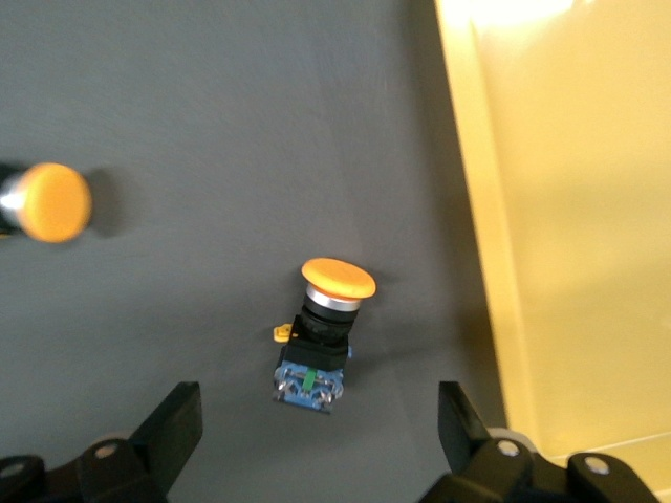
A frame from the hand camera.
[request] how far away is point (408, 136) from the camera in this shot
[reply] 215 mm.
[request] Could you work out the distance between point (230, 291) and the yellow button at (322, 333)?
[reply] 60 mm.
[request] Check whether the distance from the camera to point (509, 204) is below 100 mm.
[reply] No.
